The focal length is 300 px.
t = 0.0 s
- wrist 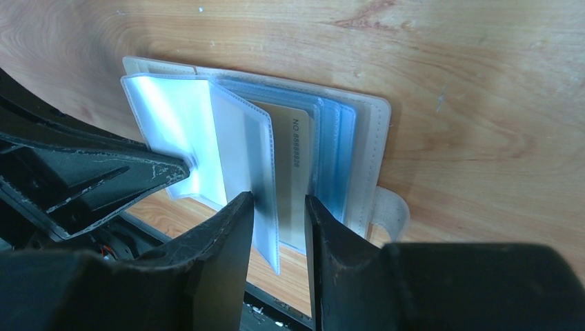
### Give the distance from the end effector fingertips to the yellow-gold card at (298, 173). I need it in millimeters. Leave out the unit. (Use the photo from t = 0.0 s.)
17

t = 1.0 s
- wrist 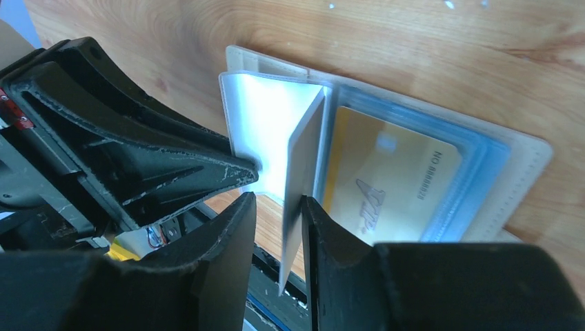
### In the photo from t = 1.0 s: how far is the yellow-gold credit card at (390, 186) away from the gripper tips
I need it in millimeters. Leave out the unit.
55

